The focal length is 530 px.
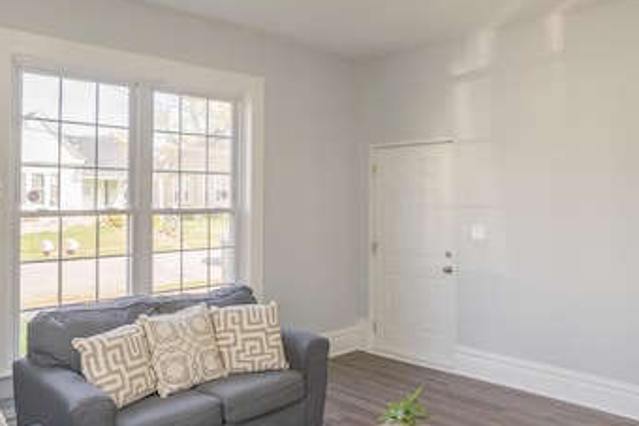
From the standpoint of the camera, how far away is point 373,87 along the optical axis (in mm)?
5049

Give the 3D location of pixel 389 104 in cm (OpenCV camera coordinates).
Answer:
(66, -103, 492)

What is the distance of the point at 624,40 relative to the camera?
352 cm

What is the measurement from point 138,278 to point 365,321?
229 cm

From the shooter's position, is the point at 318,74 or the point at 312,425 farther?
the point at 318,74

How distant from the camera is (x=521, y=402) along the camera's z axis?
384cm

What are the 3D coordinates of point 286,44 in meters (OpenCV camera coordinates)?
(-0.28, -1.47, 4.53)

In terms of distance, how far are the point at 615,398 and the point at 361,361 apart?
2017 mm

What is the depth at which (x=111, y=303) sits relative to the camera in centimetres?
315

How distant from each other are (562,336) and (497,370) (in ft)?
1.99

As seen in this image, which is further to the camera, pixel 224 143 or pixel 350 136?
pixel 350 136

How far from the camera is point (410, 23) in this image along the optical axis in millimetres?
4049

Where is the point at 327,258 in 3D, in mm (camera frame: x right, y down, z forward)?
(81, 404, 4938)

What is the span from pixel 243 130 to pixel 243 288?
137 centimetres

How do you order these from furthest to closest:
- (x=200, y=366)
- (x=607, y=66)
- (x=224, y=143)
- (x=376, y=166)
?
(x=376, y=166) → (x=224, y=143) → (x=607, y=66) → (x=200, y=366)

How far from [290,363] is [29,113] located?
87.0 inches

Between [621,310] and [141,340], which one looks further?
[621,310]

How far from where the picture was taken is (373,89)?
5.05 meters

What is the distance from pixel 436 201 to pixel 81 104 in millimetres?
2895

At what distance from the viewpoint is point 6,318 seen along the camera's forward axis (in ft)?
10.3

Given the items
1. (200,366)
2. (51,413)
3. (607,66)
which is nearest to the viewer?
(51,413)

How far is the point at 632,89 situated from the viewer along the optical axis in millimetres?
3510

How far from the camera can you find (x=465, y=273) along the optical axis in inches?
175
